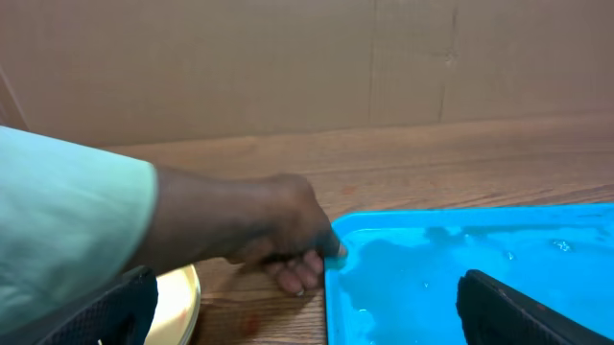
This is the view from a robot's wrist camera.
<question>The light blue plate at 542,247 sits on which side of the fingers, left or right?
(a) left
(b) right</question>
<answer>(b) right</answer>
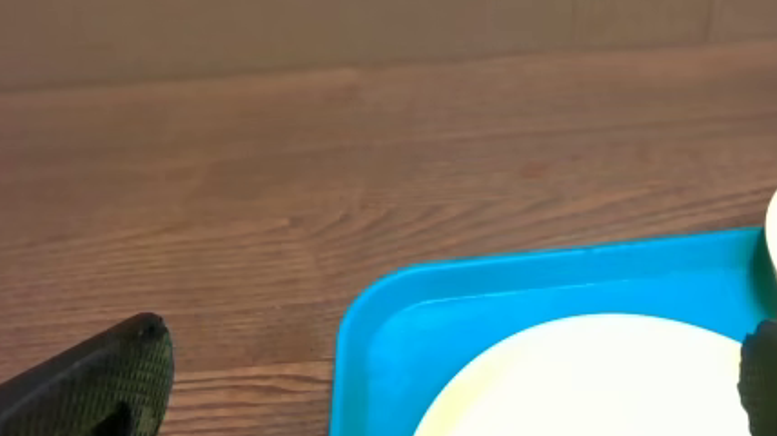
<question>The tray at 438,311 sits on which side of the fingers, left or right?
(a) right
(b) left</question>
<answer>(b) left</answer>
